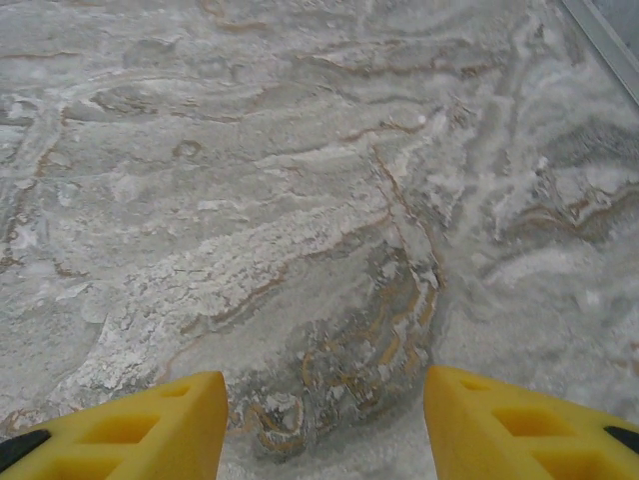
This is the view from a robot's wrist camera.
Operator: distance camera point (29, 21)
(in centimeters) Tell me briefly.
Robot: From the viewpoint of this photo, point (29, 21) is 24.3 cm away.
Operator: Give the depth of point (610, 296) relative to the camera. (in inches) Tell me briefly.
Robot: The z-distance from the camera to point (610, 296) is 6.6 in.
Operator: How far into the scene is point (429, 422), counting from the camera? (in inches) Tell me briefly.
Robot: The distance from the camera to point (429, 422) is 3.6 in.
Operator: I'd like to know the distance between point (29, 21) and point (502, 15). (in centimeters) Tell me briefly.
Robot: A straight line from point (29, 21) to point (502, 15) would be 29.4 cm long.
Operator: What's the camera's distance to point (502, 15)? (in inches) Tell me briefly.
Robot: From where the picture was taken, point (502, 15) is about 9.2 in away.
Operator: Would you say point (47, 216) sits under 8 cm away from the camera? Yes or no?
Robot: no
